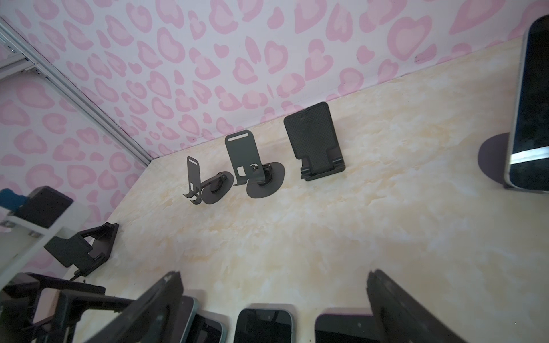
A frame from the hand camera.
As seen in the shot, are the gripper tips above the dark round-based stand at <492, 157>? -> No.
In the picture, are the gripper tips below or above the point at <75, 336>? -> The gripper tips appear above the point at <75, 336> in the picture.
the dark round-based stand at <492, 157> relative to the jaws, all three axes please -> 10.3 in right, 0.0 in up and 5.7 in forward to reach the dark round-based stand at <492, 157>.
